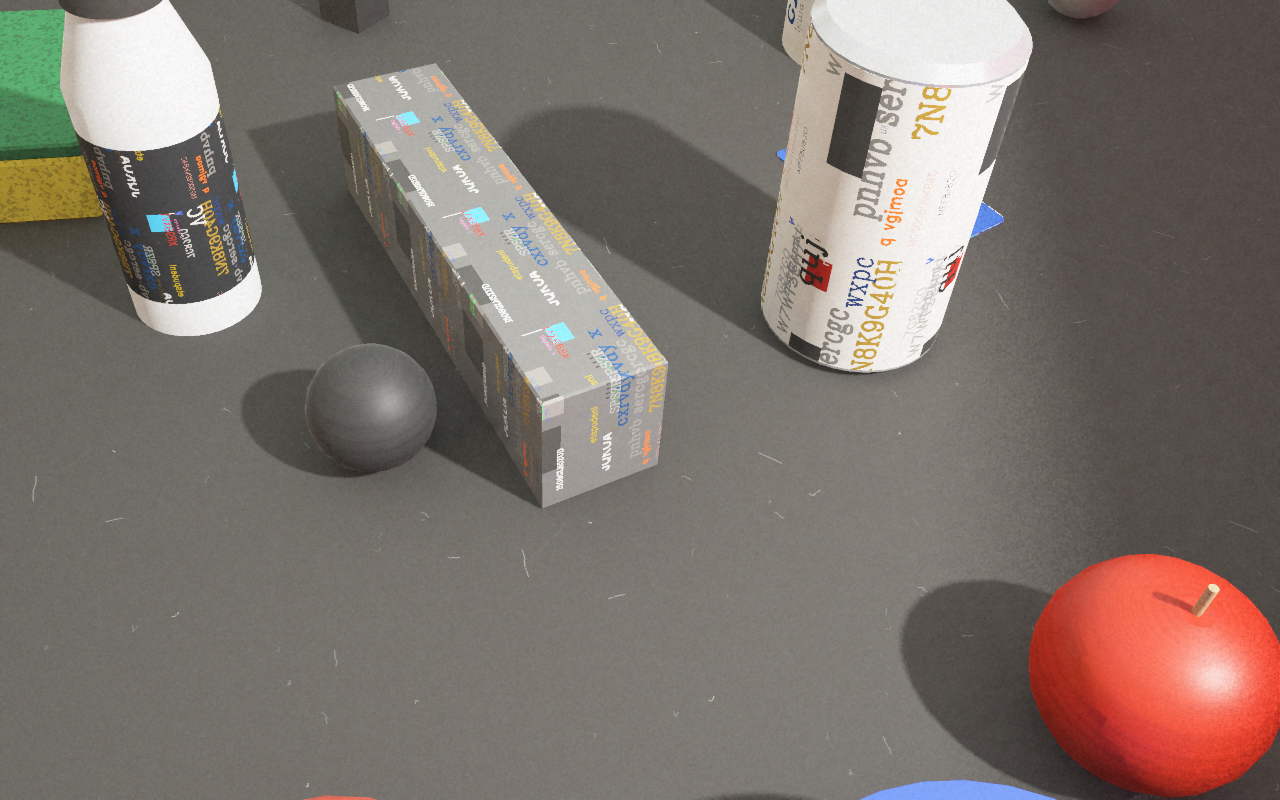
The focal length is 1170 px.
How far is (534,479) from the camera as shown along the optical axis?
1.188ft

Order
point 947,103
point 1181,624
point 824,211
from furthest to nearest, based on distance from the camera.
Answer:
point 824,211
point 947,103
point 1181,624

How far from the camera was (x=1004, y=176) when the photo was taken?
504 millimetres

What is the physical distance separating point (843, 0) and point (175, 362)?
0.249 m

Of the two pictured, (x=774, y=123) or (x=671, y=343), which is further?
(x=774, y=123)

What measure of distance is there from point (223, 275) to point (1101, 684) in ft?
0.983

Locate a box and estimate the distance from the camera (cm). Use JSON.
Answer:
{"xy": [502, 286], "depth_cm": 36.4}

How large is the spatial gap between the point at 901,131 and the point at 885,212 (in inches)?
1.14

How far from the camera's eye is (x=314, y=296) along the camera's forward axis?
0.427m

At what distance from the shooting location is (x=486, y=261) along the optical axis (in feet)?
1.221

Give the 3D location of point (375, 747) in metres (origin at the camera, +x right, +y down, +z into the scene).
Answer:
(-0.069, 0.091, 0.308)

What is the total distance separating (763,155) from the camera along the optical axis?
50.5cm

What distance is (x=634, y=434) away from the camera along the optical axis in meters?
0.362

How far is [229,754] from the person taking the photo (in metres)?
0.304

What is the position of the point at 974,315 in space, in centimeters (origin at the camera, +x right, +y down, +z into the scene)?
(12.6, -3.2, 44.1)

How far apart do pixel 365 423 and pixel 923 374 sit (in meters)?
0.196

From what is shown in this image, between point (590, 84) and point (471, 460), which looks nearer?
point (471, 460)

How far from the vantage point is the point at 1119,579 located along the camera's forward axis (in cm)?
29.5
